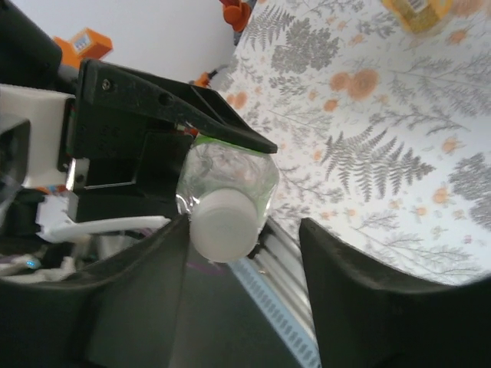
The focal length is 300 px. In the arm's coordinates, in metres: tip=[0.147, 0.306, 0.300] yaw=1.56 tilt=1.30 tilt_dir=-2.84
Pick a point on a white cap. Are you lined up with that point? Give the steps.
White cap: pixel (224, 229)
Spot straight below the gripper: (243, 221)
Offset right in the picture ≈ 0.004 m
Offset up in the picture ≈ -0.005 m
Picture right, in the arm's axes = (cos(yaw), sin(yaw)) = (cos(1.56), sin(1.56)) = (0.011, 1.000)
Picture up, in the arm's axes = (-sin(yaw), cos(yaw)) = (-1.000, 0.011)
Move = offset right × picture right + offset up × picture up = 0.004 × (0.011, 1.000) + (-0.005) × (-1.000, 0.011) = (0.005, 0.004) m
New position = tip + move = (0.147, 0.306) + (0.005, 0.004) = (0.152, 0.310) m
Distance to move = √(0.005² + 0.004²) = 0.006 m
Lined up (within 0.02 m)? 0.006 < 0.02, so yes
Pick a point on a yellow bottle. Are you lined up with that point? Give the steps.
Yellow bottle: pixel (422, 17)
Spot straight below the gripper: (243, 221)
Offset right in the picture ≈ 0.037 m
Offset up in the picture ≈ 0.260 m
Picture right, in the arm's axes = (cos(yaw), sin(yaw)) = (cos(1.56), sin(1.56)) = (0.011, 1.000)
Picture up, in the arm's axes = (-sin(yaw), cos(yaw)) = (-1.000, 0.011)
Move = offset right × picture right + offset up × picture up = 0.037 × (0.011, 1.000) + 0.260 × (-1.000, 0.011) = (-0.260, 0.040) m
New position = tip + move = (0.147, 0.306) + (-0.260, 0.040) = (-0.113, 0.346) m
Distance to move = √((-0.260)² + 0.040²) = 0.263 m
Lined up (within 0.02 m)? 0.263 ≥ 0.02, so no
